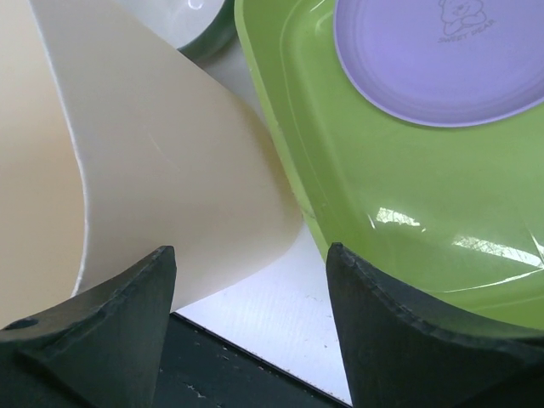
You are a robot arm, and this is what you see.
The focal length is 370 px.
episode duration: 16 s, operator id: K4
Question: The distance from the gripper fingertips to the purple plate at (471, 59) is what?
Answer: Distance is 27.6 cm.

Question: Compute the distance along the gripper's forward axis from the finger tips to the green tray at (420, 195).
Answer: That'd be 12.7 cm.

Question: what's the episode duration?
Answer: 16 s

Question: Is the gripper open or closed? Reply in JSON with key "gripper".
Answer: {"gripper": "open"}

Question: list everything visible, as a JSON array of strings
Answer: ["green tray", "purple plate", "cream curved object", "dark green round object with a pale inside", "white surface", "black gripper fingers"]

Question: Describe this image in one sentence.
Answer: A wrist camera view looks past two dark gripper fingers at a green tray with a purple plate in it, next to a large cream-coloured curved object on a white surface.

